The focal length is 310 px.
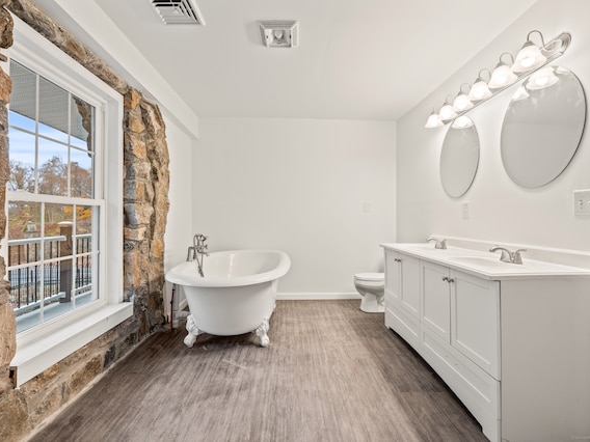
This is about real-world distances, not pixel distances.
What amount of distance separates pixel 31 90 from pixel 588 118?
2802 mm

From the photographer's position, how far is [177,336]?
2.61 metres

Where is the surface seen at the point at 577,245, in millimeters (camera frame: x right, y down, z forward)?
(1376, 119, 1512)

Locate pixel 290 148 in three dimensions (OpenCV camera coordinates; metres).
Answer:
(-0.06, -0.89, 3.80)

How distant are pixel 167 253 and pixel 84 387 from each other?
4.58ft

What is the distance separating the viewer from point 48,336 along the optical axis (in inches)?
65.2

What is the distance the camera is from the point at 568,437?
1.38 m

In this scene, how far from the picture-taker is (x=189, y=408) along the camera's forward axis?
1.66 meters

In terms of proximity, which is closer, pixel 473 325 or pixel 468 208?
pixel 473 325

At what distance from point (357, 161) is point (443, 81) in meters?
1.33

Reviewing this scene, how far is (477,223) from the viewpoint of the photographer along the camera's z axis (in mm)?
2279

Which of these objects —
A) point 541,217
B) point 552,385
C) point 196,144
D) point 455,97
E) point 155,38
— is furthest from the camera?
point 196,144

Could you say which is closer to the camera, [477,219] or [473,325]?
[473,325]

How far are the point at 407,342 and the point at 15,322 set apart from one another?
2.41m

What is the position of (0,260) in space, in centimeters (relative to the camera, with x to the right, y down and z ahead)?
(-124, 17, 129)

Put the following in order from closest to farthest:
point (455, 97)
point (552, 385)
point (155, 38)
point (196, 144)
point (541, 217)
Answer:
point (552, 385)
point (541, 217)
point (155, 38)
point (455, 97)
point (196, 144)

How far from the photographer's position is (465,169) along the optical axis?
7.94 ft

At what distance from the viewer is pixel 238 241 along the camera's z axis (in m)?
3.79

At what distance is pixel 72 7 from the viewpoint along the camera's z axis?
1541 millimetres

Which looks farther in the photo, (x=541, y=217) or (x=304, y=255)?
(x=304, y=255)

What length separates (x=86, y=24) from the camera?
1.66 m

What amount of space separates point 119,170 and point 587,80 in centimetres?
281

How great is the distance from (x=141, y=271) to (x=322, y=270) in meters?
2.09
